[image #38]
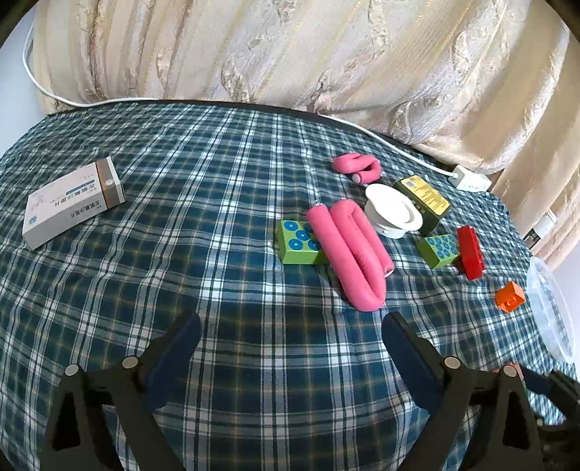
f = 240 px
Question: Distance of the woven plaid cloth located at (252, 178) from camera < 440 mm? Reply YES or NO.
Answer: YES

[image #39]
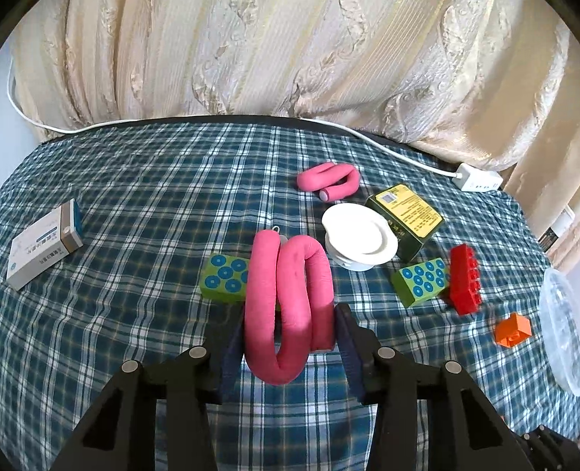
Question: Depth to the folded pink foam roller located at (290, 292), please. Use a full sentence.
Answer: The folded pink foam roller located at (290, 292) sits 104 mm from the camera.

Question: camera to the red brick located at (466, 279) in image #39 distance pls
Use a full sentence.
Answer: Measured from the camera, the red brick located at (466, 279) in image #39 is 154 mm away.

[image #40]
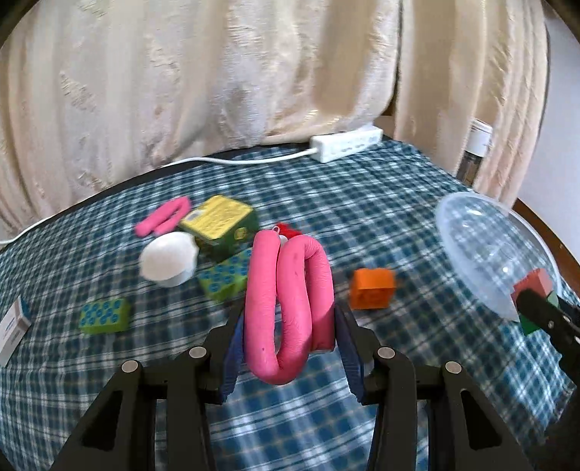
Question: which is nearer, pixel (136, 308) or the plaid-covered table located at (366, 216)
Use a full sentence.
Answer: Of the two, pixel (136, 308) and the plaid-covered table located at (366, 216), the one nearest the camera is pixel (136, 308).

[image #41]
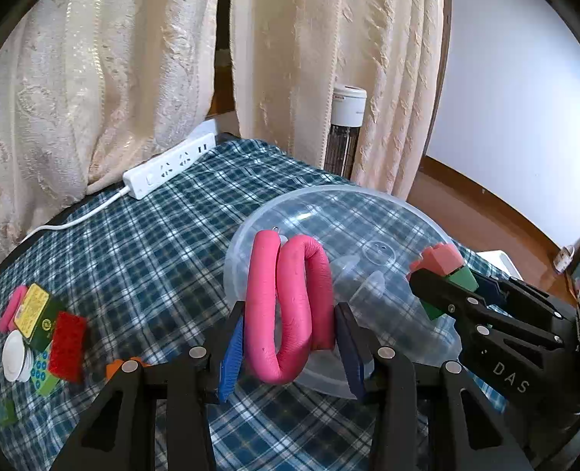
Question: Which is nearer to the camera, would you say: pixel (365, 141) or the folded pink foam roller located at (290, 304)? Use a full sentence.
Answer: Of pixel (365, 141) and the folded pink foam roller located at (290, 304), nearest the camera position is the folded pink foam roller located at (290, 304).

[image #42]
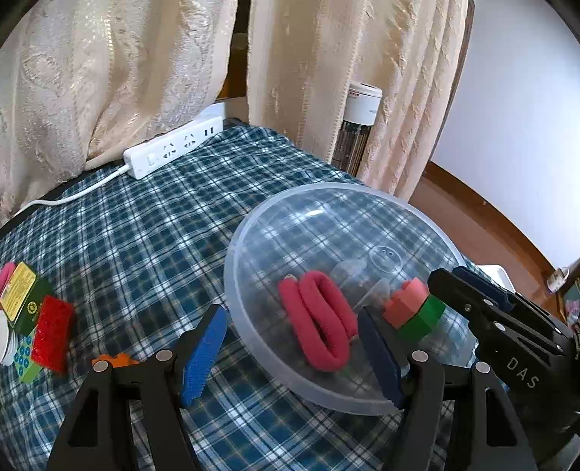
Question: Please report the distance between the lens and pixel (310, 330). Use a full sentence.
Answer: In this image, the depth of pixel (310, 330) is roughly 150 mm.

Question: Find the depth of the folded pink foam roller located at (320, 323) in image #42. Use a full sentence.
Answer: From where the picture was taken, the folded pink foam roller located at (320, 323) in image #42 is about 155 mm away.

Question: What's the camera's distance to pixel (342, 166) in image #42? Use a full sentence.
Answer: Measured from the camera, pixel (342, 166) in image #42 is 627 mm away.

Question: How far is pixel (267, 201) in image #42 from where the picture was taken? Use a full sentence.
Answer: The depth of pixel (267, 201) in image #42 is 217 mm.

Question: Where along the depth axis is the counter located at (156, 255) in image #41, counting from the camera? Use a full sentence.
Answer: The range from the camera to the counter located at (156, 255) in image #41 is 227 mm.

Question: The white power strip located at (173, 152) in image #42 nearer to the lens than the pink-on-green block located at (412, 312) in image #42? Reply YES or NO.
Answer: NO

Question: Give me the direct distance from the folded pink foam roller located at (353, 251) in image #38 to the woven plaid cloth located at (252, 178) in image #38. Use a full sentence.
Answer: The distance from the folded pink foam roller located at (353, 251) in image #38 to the woven plaid cloth located at (252, 178) in image #38 is 124 mm.

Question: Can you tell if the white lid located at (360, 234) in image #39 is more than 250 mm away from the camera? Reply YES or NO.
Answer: NO

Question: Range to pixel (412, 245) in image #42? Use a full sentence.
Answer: The distance between the lens and pixel (412, 245) in image #42 is 247 mm.

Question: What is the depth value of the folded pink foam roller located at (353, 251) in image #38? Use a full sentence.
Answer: From the lens, the folded pink foam roller located at (353, 251) in image #38 is about 149 mm away.

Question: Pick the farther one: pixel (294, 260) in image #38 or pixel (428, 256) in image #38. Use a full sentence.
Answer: For pixel (294, 260) in image #38 versus pixel (428, 256) in image #38, the deeper object is pixel (428, 256) in image #38.

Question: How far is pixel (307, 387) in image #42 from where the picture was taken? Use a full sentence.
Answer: The z-distance from the camera to pixel (307, 387) in image #42 is 108 mm.

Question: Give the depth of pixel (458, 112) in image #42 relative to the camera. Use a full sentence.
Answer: The scene depth at pixel (458, 112) in image #42 is 1609 mm.

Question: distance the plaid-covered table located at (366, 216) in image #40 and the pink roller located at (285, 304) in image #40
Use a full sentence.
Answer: The straight-line distance between the plaid-covered table located at (366, 216) in image #40 and the pink roller located at (285, 304) in image #40 is 213 mm.

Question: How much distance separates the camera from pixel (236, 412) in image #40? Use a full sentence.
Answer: The z-distance from the camera to pixel (236, 412) in image #40 is 125 mm.

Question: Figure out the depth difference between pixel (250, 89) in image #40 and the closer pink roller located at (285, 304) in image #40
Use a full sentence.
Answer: The difference in camera distance, pixel (250, 89) in image #40 minus the pink roller located at (285, 304) in image #40, is 210 mm.

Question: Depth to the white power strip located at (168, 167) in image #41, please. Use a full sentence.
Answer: From the look of it, the white power strip located at (168, 167) in image #41 is 334 mm from the camera.

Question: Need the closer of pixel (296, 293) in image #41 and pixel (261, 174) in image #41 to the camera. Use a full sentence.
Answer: Between pixel (261, 174) in image #41 and pixel (296, 293) in image #41, the nearer to the camera turns out to be pixel (296, 293) in image #41.

